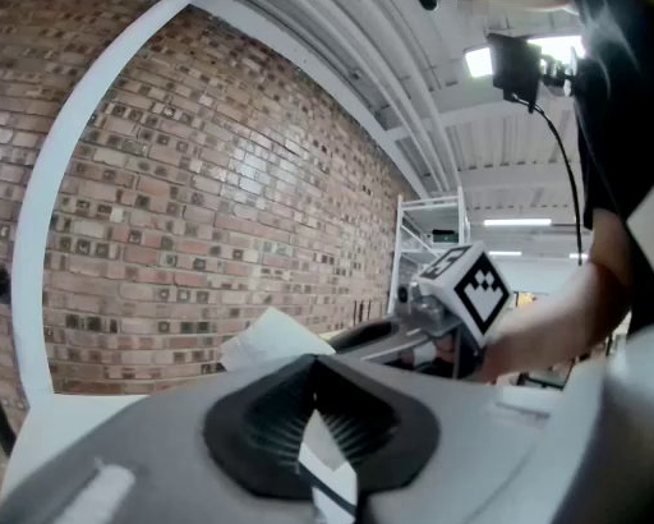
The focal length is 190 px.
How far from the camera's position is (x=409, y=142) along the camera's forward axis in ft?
9.08

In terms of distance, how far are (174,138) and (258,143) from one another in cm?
42.3

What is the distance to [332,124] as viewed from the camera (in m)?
1.37

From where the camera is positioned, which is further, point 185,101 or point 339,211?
point 339,211

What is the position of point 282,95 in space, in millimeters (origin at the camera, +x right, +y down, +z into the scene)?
(-249, -1055, 962)

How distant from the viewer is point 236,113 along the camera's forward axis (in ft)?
2.46

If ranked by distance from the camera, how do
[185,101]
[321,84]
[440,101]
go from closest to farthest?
[185,101], [321,84], [440,101]

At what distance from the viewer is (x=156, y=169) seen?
0.52 metres

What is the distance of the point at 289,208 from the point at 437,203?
6.479 ft

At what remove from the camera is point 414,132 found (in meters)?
2.30

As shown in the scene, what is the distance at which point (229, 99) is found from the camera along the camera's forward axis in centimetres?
70.5

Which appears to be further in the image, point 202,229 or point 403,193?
point 403,193

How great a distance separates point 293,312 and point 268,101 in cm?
125.2

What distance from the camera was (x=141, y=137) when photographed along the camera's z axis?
1.487 ft

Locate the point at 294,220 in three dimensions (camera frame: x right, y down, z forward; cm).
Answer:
(-18.5, -24.1, 108.1)

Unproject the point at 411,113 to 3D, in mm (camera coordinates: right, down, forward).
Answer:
(1062, -1770, 1904)

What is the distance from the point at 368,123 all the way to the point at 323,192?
1.29 meters

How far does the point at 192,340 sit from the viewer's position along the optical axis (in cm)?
64.2

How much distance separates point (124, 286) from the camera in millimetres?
457

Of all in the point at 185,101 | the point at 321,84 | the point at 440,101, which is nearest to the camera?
the point at 185,101

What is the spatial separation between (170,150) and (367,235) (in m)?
1.59

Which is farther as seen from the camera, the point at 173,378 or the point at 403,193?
the point at 403,193

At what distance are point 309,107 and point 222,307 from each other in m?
1.42
